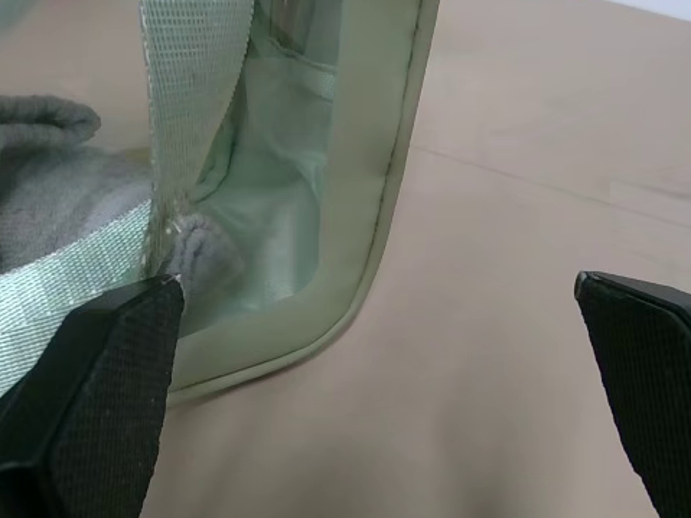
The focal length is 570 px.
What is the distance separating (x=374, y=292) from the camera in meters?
0.186

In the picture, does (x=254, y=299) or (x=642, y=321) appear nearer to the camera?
(x=642, y=321)

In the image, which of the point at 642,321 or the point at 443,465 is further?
the point at 443,465

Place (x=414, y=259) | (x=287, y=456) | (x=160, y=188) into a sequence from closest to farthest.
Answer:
1. (x=160, y=188)
2. (x=287, y=456)
3. (x=414, y=259)

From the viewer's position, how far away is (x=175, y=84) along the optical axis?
9.1 centimetres

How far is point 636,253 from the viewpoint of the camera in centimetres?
22.7

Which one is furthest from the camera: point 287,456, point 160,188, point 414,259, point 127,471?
point 414,259

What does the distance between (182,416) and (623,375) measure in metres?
0.103

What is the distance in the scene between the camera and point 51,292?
10.7 centimetres

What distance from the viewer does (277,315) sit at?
161 mm

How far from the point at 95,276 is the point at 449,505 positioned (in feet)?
0.315

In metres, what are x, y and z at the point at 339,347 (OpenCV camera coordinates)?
(-0.002, 0.026, 0.168)

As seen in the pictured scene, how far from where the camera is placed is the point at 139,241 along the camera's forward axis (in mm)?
107

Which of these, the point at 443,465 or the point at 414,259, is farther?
the point at 414,259

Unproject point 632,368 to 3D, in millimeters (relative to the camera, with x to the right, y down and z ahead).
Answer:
(43, 16, 86)

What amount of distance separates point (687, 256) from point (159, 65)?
222 millimetres

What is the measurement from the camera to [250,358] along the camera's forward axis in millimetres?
156

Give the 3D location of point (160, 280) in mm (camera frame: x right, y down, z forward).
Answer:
(-30, 4, 93)

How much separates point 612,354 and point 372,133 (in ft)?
0.259

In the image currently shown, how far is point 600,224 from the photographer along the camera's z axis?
238 millimetres

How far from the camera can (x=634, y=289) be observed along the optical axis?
0.087 metres

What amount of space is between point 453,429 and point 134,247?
95 millimetres

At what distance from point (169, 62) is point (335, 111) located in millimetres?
54
